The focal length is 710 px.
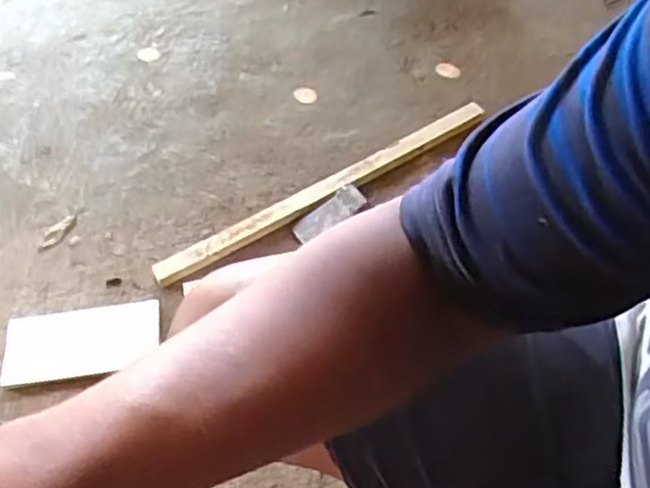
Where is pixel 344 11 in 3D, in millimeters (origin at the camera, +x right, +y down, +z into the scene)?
(34, -426, 1303)

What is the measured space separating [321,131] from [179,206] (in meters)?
0.258

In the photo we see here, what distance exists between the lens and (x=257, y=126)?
1.159 m

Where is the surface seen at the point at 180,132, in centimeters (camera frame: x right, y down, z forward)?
(-24.0, -18.5, 116.4)

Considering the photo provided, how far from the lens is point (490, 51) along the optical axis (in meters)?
1.225

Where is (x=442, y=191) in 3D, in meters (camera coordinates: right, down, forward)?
(0.058, -0.026, 0.356)

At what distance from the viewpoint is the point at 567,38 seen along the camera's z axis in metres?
1.179

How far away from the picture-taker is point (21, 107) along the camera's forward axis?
1.177m

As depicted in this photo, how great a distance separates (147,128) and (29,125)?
0.188 m

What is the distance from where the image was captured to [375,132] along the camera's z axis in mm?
1144

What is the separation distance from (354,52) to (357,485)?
87.4cm

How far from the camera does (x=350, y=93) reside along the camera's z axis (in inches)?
46.21

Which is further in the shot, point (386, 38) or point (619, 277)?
point (386, 38)

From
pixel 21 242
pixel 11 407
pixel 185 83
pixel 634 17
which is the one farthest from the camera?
pixel 185 83

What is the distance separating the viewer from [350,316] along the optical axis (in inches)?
13.27

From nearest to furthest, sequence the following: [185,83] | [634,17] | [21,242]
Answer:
[634,17]
[21,242]
[185,83]

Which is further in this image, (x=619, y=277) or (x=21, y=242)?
(x=21, y=242)

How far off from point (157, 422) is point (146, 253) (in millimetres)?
774

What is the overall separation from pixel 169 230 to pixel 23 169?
0.901ft

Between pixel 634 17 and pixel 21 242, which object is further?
pixel 21 242

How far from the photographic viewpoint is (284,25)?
4.274 ft

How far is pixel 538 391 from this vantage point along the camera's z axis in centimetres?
50.7

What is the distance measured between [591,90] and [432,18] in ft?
3.469
